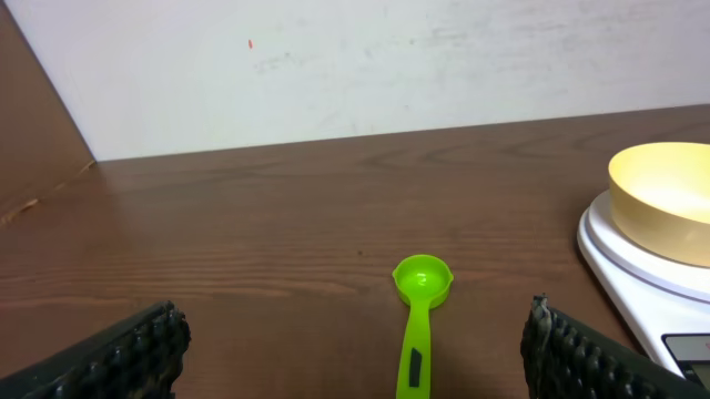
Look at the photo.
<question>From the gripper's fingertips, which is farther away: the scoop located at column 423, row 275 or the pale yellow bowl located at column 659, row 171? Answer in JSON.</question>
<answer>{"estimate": "pale yellow bowl"}</answer>
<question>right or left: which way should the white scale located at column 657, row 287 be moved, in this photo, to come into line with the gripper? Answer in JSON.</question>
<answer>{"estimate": "left"}</answer>
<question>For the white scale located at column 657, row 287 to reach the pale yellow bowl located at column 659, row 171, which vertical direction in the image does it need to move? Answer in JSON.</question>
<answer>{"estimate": "up"}</answer>
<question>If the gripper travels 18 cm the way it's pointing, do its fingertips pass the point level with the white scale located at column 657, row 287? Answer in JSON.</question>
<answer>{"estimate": true}</answer>
